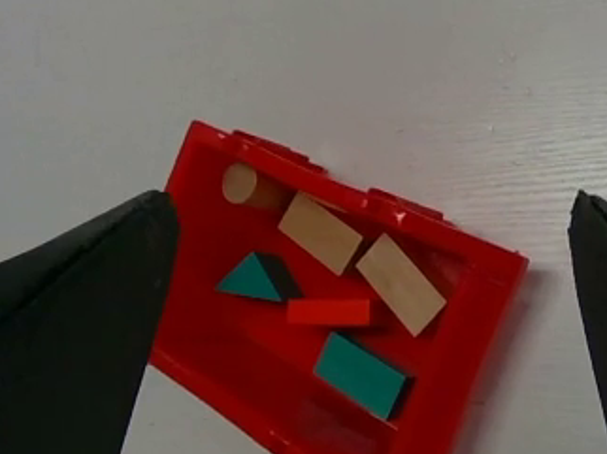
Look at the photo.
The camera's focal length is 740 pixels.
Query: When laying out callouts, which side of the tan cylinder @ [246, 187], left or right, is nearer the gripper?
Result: Right.
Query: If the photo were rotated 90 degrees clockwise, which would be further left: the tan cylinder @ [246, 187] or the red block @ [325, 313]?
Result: The red block.
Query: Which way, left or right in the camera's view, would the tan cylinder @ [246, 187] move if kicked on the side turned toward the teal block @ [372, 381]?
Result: Left.
